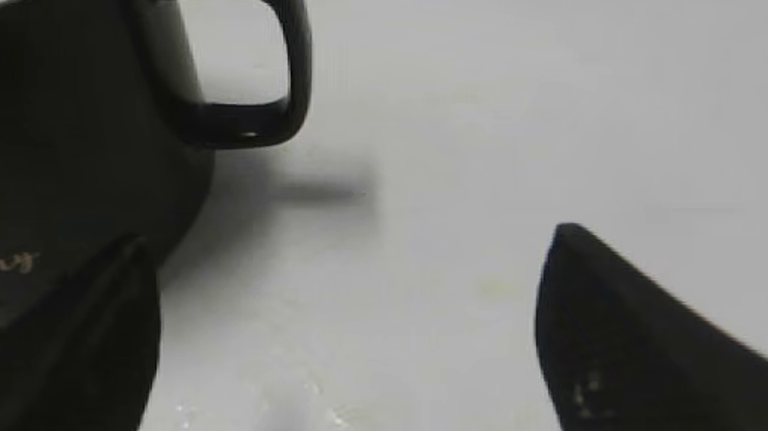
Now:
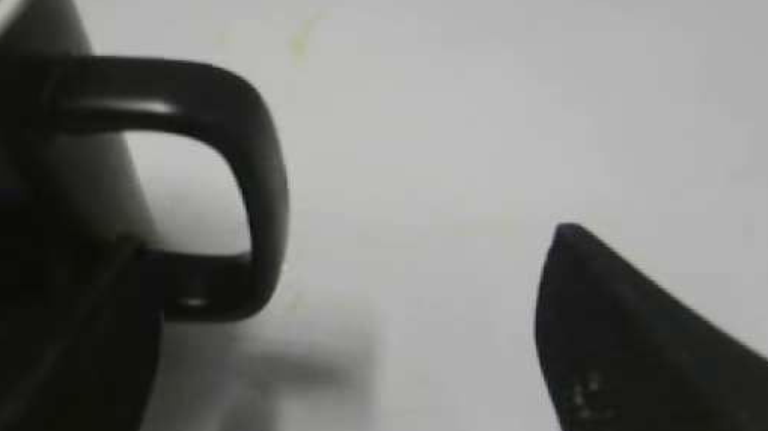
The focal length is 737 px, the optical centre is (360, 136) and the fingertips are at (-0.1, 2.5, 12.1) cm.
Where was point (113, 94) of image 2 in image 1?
out of view
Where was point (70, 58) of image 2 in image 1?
out of view
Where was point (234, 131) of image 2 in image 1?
out of view
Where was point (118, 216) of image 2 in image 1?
[182, 81]
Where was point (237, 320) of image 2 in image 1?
[273, 145]
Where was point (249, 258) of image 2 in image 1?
[286, 97]
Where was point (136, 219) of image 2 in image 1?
[192, 85]
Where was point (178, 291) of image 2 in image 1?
[236, 128]
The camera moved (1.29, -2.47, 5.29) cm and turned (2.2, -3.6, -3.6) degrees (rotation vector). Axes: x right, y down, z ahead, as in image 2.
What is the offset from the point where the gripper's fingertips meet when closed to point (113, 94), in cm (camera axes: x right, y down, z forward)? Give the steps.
In image 1: out of view, so can't triangulate
Estimated depth ~ 10.6 cm
Right of the camera = (x - centre x) * depth / focal length = (113 - 360) * 10.6 / 737 = -3.6 cm
Down from the camera = (y - centre y) * depth / focal length = (94 - 136) * 10.6 / 737 = -0.6 cm
From the fingertips = (right, down, depth) - fingertips = (-3.6, -0.6, 10.6) - (-0.1, 2.5, 12.1) = (-3.5, -3.1, -1.5) cm
Between the fingers? no
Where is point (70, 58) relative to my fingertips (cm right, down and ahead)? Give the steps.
In image 1: out of view, so can't triangulate
Estimated depth ~ 11.1 cm
Right of the camera = (x - centre x) * depth / focal length = (70 - 360) * 11.1 / 737 = -4.4 cm
Down from the camera = (y - centre y) * depth / focal length = (58 - 136) * 11.1 / 737 = -1.2 cm
From the fingertips = (right, down, depth) - fingertips = (-4.4, -1.2, 11.1) - (-0.1, 2.5, 12.1) = (-4.3, -3.7, -1.0) cm
Between the fingers? no
